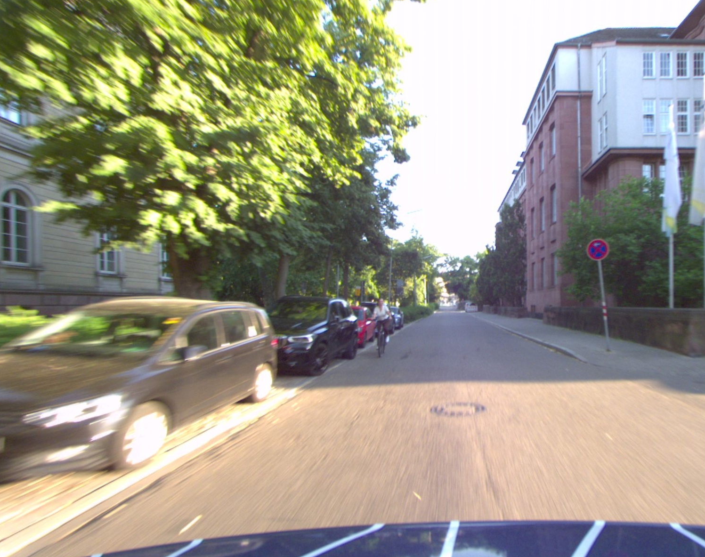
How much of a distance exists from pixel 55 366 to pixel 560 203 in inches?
1036

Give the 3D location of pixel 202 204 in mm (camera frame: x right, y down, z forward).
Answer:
(-3947, -2055, 13768)

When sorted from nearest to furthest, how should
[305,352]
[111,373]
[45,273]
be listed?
[111,373] → [305,352] → [45,273]

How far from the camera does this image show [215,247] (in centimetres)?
1237

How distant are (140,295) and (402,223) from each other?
16440 mm

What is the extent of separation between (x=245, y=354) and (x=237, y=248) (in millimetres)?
6474

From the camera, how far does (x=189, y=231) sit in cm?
1115

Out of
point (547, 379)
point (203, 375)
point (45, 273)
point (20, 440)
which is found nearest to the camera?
point (20, 440)

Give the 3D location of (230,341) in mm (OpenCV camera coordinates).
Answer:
(-1629, 925, 6760)

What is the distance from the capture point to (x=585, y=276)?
17766mm

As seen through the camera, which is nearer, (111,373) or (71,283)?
(111,373)

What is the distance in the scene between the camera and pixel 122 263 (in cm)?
2887

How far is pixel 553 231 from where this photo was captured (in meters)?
27.2

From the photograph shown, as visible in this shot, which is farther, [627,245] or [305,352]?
[627,245]

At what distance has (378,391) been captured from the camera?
830cm

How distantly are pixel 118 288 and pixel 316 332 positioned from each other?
21.9m

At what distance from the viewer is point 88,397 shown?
14.8ft

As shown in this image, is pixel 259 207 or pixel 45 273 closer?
pixel 259 207

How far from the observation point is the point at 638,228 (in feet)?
53.0

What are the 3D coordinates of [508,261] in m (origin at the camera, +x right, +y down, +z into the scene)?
(15.49, -1.79, 39.87)

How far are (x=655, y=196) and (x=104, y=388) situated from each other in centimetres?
2262

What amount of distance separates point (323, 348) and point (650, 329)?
9.62 metres

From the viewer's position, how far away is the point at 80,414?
4317mm
